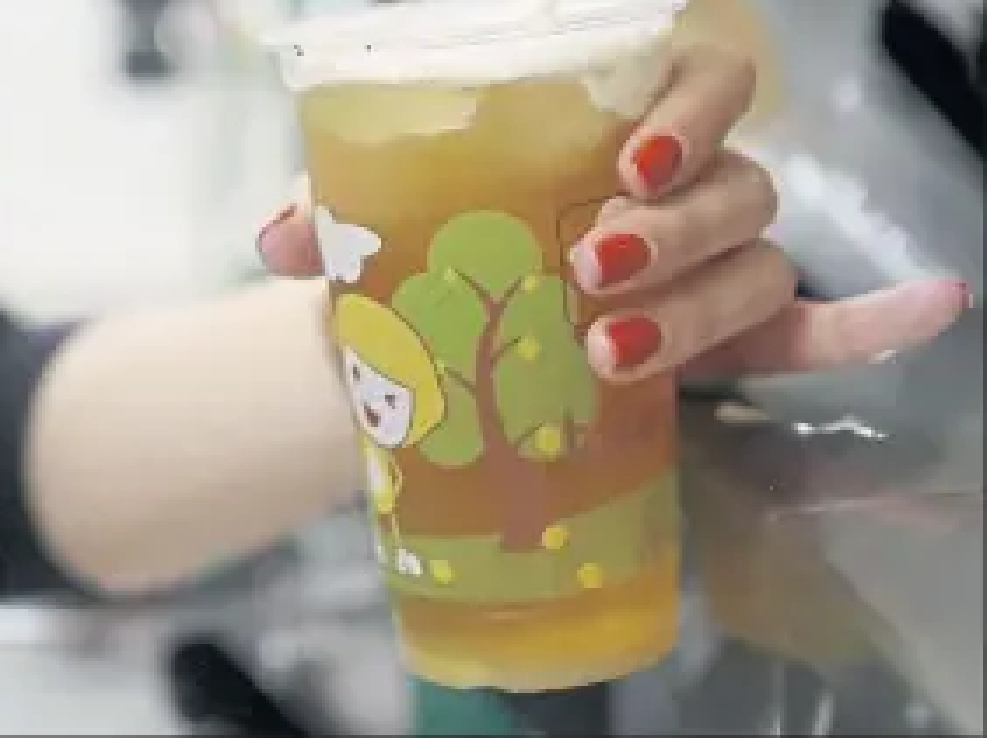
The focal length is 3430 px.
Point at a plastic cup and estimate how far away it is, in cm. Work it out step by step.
Position in the image: (495, 323)
Opposite edges: (453, 1), (537, 687)
Apparent size = √((537 − 453)² + (687 − 1)²) = 691 px
Real size ≈ 15.0 cm
Depth = focal length × real size / apparent size = 3430 × 15.0 / 691 = 74.5 cm
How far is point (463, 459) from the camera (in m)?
0.743
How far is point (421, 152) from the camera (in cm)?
73.6
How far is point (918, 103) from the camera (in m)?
0.949
